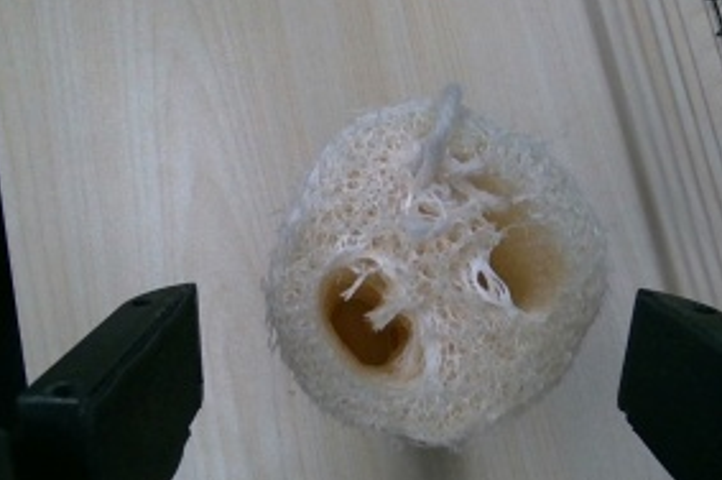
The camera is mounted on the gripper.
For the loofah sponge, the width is 57mm.
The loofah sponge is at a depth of 95mm.
